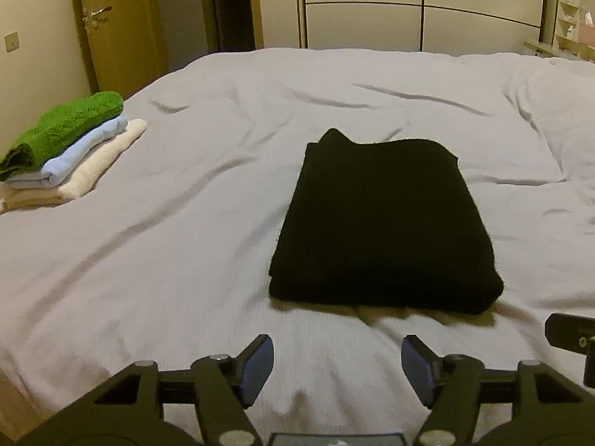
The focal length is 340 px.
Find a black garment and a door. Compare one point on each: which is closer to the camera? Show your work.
Black garment: at (382, 224), depth ≈ 31.9 cm
Door: at (111, 30), depth ≈ 132.5 cm
Compare the depths: 31.9 < 132.5
Closer: black garment
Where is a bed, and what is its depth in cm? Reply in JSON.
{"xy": [551, 251], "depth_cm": 34.0}
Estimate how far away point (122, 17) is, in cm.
136.3
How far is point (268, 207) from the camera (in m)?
0.417
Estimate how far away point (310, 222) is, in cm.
31.5
